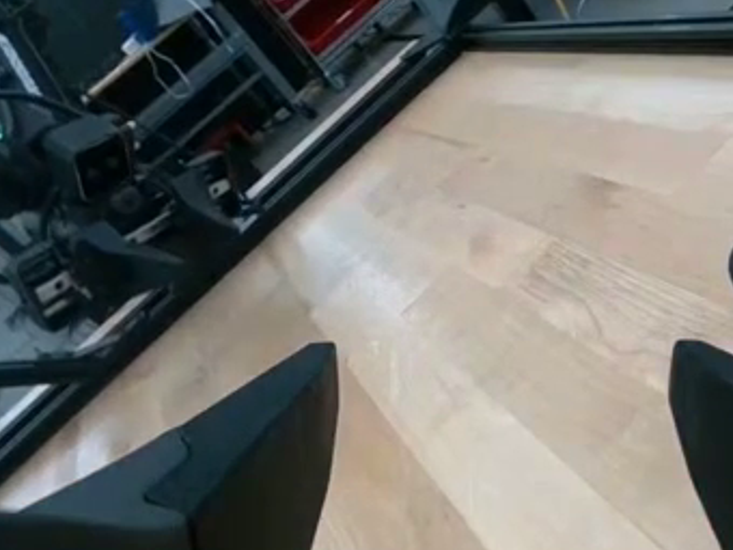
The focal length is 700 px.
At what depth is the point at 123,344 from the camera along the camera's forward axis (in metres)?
0.724

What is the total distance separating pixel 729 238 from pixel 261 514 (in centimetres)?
29.4

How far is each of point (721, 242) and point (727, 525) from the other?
25.6cm

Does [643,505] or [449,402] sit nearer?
[643,505]

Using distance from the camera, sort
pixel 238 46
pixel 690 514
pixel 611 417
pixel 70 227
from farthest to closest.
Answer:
1. pixel 238 46
2. pixel 70 227
3. pixel 611 417
4. pixel 690 514

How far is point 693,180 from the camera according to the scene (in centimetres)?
35.0

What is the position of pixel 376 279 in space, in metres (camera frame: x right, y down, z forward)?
(0.008, 0.003, 0.509)

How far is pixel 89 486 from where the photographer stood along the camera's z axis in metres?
0.064

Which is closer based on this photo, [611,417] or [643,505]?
[643,505]

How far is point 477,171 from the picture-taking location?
1.717 ft

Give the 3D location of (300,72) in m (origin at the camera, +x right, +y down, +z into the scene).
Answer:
(-0.389, -1.232, 4.232)

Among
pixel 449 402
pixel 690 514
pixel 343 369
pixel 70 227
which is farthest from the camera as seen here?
pixel 70 227

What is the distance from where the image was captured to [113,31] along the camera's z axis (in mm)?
4277

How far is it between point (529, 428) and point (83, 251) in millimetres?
333

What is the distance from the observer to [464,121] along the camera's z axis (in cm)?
60.8

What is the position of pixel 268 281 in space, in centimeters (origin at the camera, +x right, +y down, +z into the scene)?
(-8.7, 0.5, 64.7)

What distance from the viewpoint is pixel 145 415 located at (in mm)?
614

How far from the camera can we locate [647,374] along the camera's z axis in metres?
0.285

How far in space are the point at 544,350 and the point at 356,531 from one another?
0.126 m

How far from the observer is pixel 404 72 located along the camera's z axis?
77.0cm

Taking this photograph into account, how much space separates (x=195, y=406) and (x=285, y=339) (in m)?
0.093

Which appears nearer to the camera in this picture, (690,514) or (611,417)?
(690,514)

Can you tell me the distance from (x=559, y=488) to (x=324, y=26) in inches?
161.61
